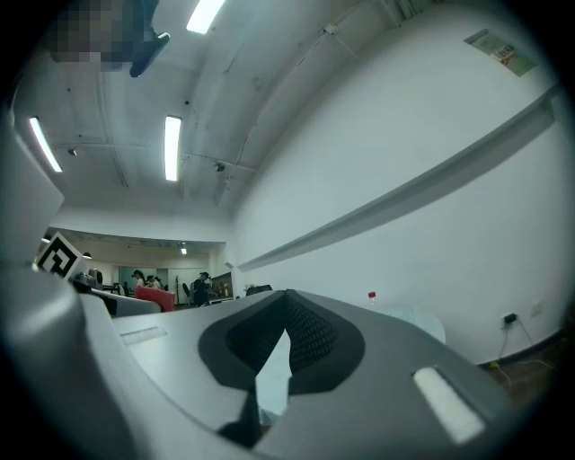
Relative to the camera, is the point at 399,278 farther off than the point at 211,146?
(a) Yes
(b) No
(b) No
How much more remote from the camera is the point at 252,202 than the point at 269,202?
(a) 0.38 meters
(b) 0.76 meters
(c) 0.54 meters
(c) 0.54 meters
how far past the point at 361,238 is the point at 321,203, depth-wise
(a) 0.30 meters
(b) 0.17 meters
(b) 0.17 meters
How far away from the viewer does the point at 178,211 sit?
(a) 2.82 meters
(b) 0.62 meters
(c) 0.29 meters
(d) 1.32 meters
(a) 2.82 meters
